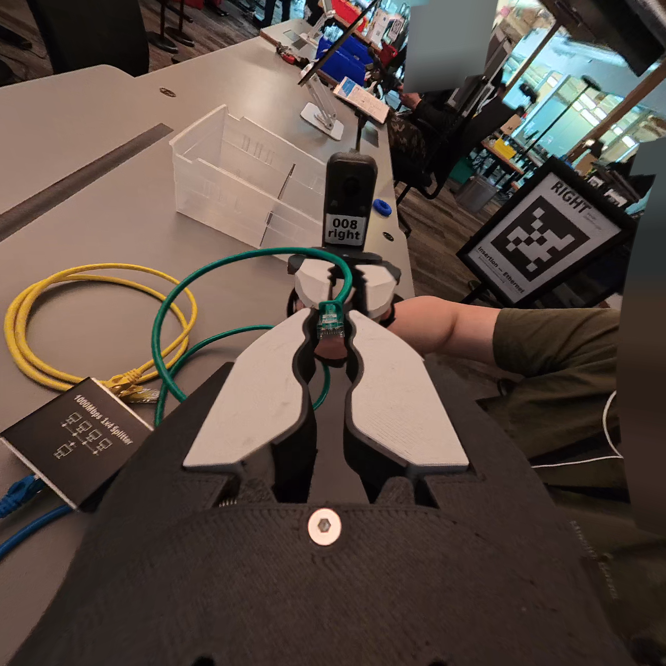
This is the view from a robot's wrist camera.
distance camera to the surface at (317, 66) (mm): 822
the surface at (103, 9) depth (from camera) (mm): 692
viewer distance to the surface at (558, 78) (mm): 4690
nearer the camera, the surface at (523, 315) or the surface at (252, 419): surface at (252, 419)
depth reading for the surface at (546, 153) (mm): 4873
